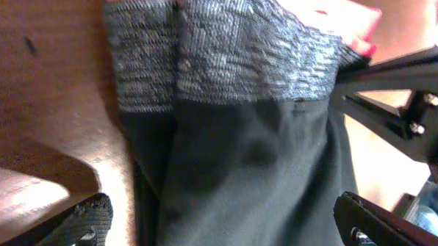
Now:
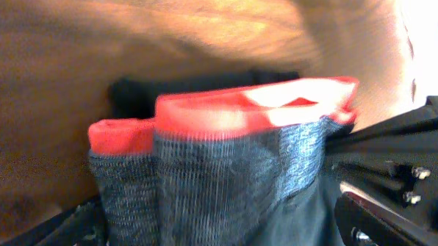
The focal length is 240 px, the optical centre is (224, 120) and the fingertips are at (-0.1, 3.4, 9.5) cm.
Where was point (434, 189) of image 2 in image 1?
out of view
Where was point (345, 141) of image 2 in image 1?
[359, 72]
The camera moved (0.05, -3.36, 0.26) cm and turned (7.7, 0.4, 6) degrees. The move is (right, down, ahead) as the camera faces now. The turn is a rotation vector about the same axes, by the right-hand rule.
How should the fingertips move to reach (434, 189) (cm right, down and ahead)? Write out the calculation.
Match in image 1: out of view, so can't triangulate
Estimated depth ≈ 14.1 cm
Right of the camera ≈ 12.6 cm
Down from the camera ≈ 4.1 cm
Offset = (right, down, depth) - fingertips = (12.6, 4.1, 14.1) - (-0.1, 3.4, 9.5) = (12.7, 0.7, 4.6) cm
Is that point where the fingertips would close? no
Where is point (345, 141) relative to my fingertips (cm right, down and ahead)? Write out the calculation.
Match in image 1: (359, 72)
Lens distortion: small
Without the rotation = (359, 72) rotated by (-7.7, -0.4, -6) degrees = (350, 92)
Shift in y = 92 - 141 = -49 px
Pixels from centre = 92 - 120 = -28 px
Depth = (focal length × move down - pixels from centre × move ahead) / shift = (240 × (-3.36) - (-28) × 0.26) / (-49) = (-806.4 - (-7.28)) / (-49) = -799.12 / (-49) = 16.3 cm
Right of the camera = (x - centre x) × depth / focal length = (345 - 224) × 16.3 / 240 = 8.2 cm
Down from the camera = (y - centre y) × depth / focal length = (141 - 120) × 16.3 / 240 = 1.4 cm
Offset = (right, down, depth) - fingertips = (8.2, 1.4, 16.3) - (-0.1, 3.4, 9.5) = (8.3, -2.0, 6.8) cm
Is that point where the fingertips would close? no
